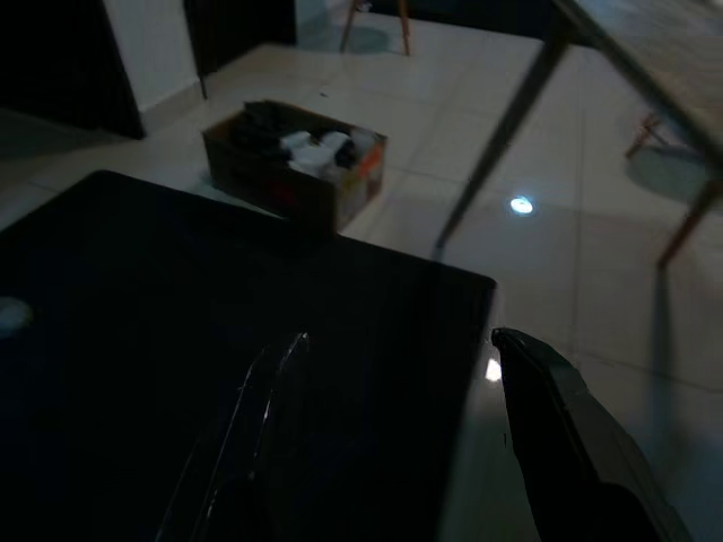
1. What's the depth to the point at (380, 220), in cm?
Somewhere near 132.6 centimeters.
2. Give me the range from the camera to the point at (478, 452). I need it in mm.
Somewhere near 862 millimeters.
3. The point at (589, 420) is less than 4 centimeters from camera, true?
Nope
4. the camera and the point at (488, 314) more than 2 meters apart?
Nope
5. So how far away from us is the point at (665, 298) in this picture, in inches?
Close to 46.0 inches.
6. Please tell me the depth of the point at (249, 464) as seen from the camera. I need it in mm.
69 millimeters or so.
